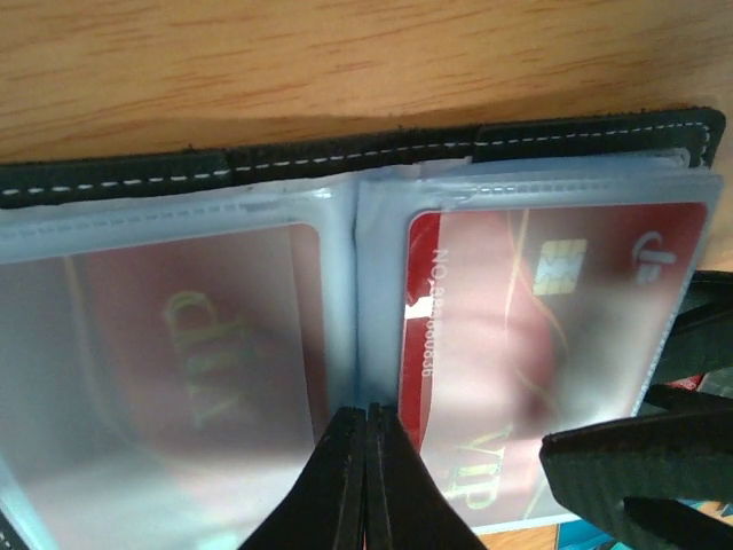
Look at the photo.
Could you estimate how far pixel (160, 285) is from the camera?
It's roughly 0.068 meters from the lens.

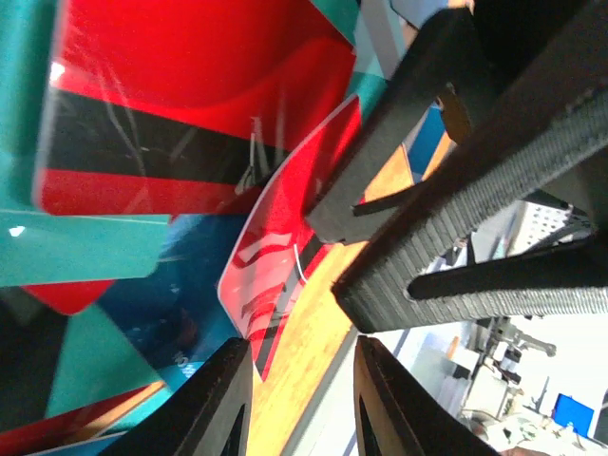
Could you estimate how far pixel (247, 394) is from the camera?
It's roughly 0.101 meters from the lens.

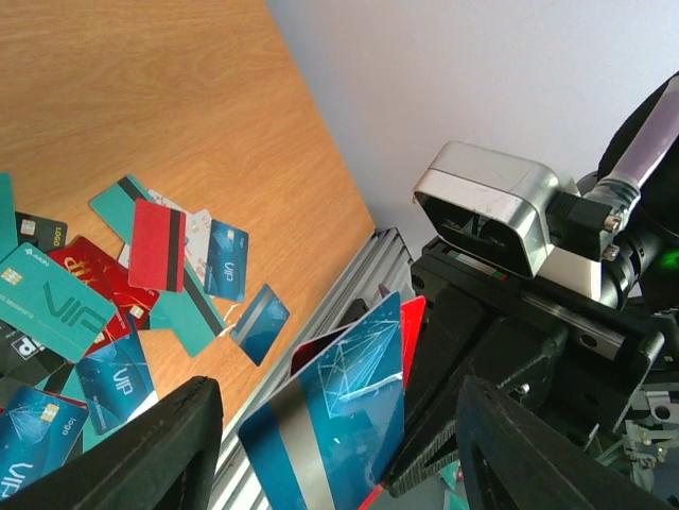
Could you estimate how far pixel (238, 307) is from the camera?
It's roughly 0.462 meters from the lens.

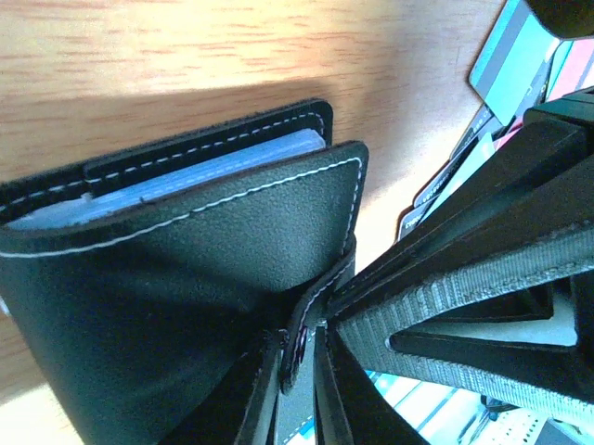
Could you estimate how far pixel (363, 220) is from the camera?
It's roughly 0.130 meters from the lens.

